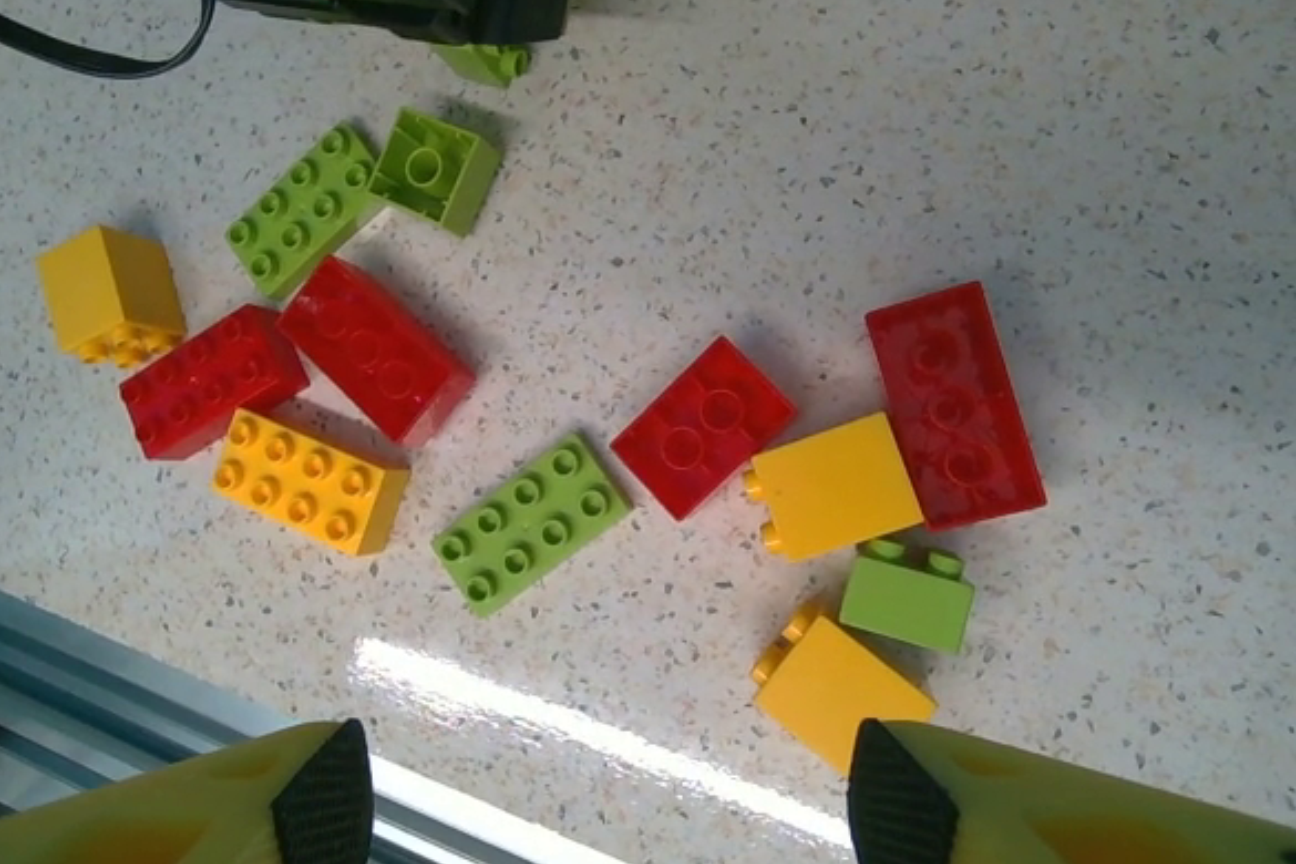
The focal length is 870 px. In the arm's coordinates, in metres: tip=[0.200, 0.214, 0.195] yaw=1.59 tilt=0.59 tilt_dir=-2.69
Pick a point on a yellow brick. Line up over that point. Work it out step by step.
Yellow brick: at (838, 490)
Spot straight below the gripper: (768, 591)
Error right in the picture ≈ 0.022 m
Error up in the picture ≈ 0.031 m
Picture right, in the arm's axes = (cos(yaw), sin(yaw)) = (cos(1.59), sin(1.59)) = (-0.019, 1.000)
Picture up, in the arm's axes = (-sin(yaw), cos(yaw)) = (-1.000, -0.019)
Move = error right × picture right + error up × picture up = 0.022 × (-0.019, 1.000) + 0.031 × (-1.000, -0.019) = (-0.031, 0.021) m
Goal = tip + move = (0.200, 0.214) + (-0.031, 0.021) = (0.169, 0.235) m
Length of the move = √((-0.031)² + 0.021²) = 0.037 m
Lined up already (within 0.02 m)? 0.037 ≥ 0.02, so no
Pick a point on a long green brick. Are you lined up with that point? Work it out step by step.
Long green brick: at (561, 501)
Spot straight below the gripper: (768, 591)
Error right in the picture ≈ -0.064 m
Error up in the picture ≈ 0.028 m
Picture right, in the arm's axes = (cos(yaw), sin(yaw)) = (cos(1.59), sin(1.59)) = (-0.019, 1.000)
Picture up, in the arm's axes = (-sin(yaw), cos(yaw)) = (-1.000, -0.019)
Move = error right × picture right + error up × picture up = -0.064 × (-0.019, 1.000) + 0.028 × (-1.000, -0.019) = (-0.027, -0.065) m
Goal = tip + move = (0.200, 0.214) + (-0.027, -0.065) = (0.173, 0.149) m
Length of the move = √((-0.027)² + (-0.065)²) = 0.070 m
Lined up (within 0.02 m)? 0.070 ≥ 0.02, so no
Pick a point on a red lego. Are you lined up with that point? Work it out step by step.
Red lego: at (955, 417)
Spot straight below the gripper: (768, 591)
Error right in the picture ≈ 0.054 m
Error up in the picture ≈ 0.050 m
Picture right, in the arm's axes = (cos(yaw), sin(yaw)) = (cos(1.59), sin(1.59)) = (-0.019, 1.000)
Picture up, in the arm's axes = (-sin(yaw), cos(yaw)) = (-1.000, -0.019)
Move = error right × picture right + error up × picture up = 0.054 × (-0.019, 1.000) + 0.050 × (-1.000, -0.019) = (-0.051, 0.053) m
Goal = tip + move = (0.200, 0.214) + (-0.051, 0.053) = (0.149, 0.267) m
Length of the move = √((-0.051)² + 0.053²) = 0.074 m
Lined up (within 0.02 m)? 0.074 ≥ 0.02, so no
